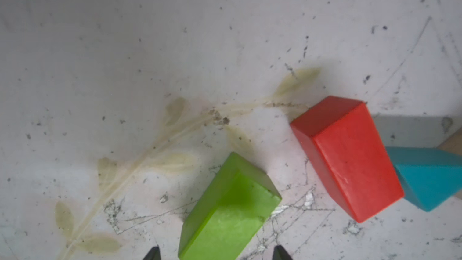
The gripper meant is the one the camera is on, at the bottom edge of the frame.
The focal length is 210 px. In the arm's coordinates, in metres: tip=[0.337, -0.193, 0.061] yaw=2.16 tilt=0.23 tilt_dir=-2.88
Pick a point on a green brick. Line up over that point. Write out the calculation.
Green brick: pixel (238, 202)
Going straight down, the gripper lands at: (215, 233)
Offset right in the image ≈ 0.013 m
Offset up in the image ≈ 0.017 m
Image right, in the arm's axes = (cos(yaw), sin(yaw)) = (cos(2.16), sin(2.16)) = (-0.556, 0.831)
Image up, in the arm's axes = (-sin(yaw), cos(yaw)) = (-0.831, -0.556)
Move = offset right × image right + offset up × image up = 0.013 × (-0.556, 0.831) + 0.017 × (-0.831, -0.556) = (-0.021, 0.001) m
New position = tip + move = (0.337, -0.193) + (-0.021, 0.001) = (0.316, -0.192) m
Distance to move = √((-0.021)² + 0.001²) = 0.021 m
Lined up already (within 0.02 m)? 0.021 ≥ 0.02, so no
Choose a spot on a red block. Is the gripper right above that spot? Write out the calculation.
Red block: pixel (336, 133)
Going straight down, the gripper lands at: (215, 233)
Offset right in the image ≈ 0.059 m
Offset up in the image ≈ 0.051 m
Image right, in the arm's axes = (cos(yaw), sin(yaw)) = (cos(2.16), sin(2.16)) = (-0.556, 0.831)
Image up, in the arm's axes = (-sin(yaw), cos(yaw)) = (-0.831, -0.556)
Move = offset right × image right + offset up × image up = 0.059 × (-0.556, 0.831) + 0.051 × (-0.831, -0.556) = (-0.075, 0.021) m
New position = tip + move = (0.337, -0.193) + (-0.075, 0.021) = (0.262, -0.172) m
Distance to move = √((-0.075)² + 0.021²) = 0.078 m
Lined up (within 0.02 m)? 0.078 ≥ 0.02, so no
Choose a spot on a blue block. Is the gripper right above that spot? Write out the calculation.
Blue block: pixel (433, 171)
Going straight down, the gripper lands at: (215, 233)
Offset right in the image ≈ 0.117 m
Offset up in the image ≈ 0.030 m
Image right, in the arm's axes = (cos(yaw), sin(yaw)) = (cos(2.16), sin(2.16)) = (-0.556, 0.831)
Image up, in the arm's axes = (-sin(yaw), cos(yaw)) = (-0.831, -0.556)
Move = offset right × image right + offset up × image up = 0.117 × (-0.556, 0.831) + 0.030 × (-0.831, -0.556) = (-0.090, 0.081) m
New position = tip + move = (0.337, -0.193) + (-0.090, 0.081) = (0.247, -0.112) m
Distance to move = √((-0.090)² + 0.081²) = 0.121 m
Lined up (within 0.02 m)? 0.121 ≥ 0.02, so no
